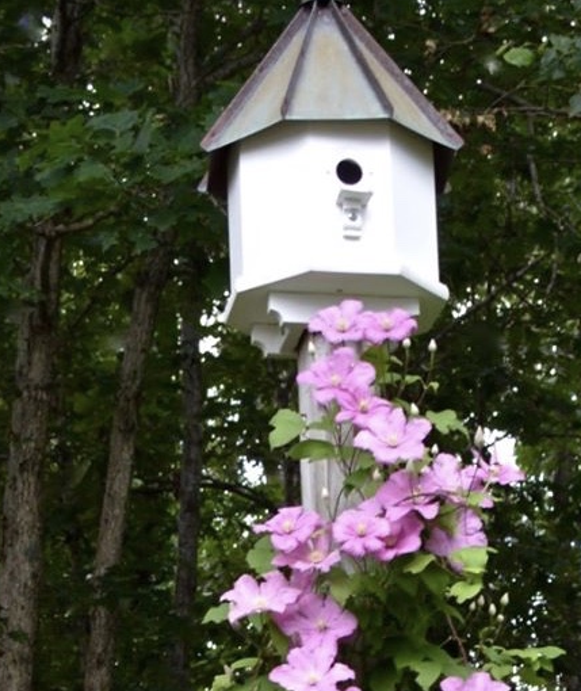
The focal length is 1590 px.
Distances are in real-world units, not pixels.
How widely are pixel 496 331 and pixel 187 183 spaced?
7.47ft

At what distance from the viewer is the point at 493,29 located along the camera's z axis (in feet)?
19.4

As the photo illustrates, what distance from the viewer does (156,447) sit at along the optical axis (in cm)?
874

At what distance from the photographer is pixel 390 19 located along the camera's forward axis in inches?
225

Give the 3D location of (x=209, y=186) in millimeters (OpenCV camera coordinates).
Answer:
(-172, -336, 3387)

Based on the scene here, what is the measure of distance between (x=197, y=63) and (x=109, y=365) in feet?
8.11

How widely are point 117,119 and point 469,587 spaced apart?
264 centimetres

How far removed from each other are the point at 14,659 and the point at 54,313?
1313mm

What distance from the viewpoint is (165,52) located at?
6890 millimetres

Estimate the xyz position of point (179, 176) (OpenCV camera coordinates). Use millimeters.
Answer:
(-333, -505, 4804)

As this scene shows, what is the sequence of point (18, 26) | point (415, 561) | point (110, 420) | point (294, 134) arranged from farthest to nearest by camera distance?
point (110, 420)
point (18, 26)
point (294, 134)
point (415, 561)

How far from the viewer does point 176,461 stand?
9093 millimetres

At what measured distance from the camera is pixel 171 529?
30.4 ft

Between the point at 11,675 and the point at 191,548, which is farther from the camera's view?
the point at 191,548

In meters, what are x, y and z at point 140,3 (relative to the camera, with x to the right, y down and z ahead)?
(-0.62, -1.42, 6.66)

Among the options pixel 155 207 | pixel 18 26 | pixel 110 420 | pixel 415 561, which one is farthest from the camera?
pixel 110 420

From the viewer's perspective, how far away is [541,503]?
24.7 feet

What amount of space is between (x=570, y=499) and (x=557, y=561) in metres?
0.69

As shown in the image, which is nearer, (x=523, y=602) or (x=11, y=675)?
(x=11, y=675)

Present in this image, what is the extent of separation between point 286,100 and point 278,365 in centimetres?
528

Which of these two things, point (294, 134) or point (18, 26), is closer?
point (294, 134)

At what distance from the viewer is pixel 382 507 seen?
100 inches

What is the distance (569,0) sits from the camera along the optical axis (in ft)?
20.3
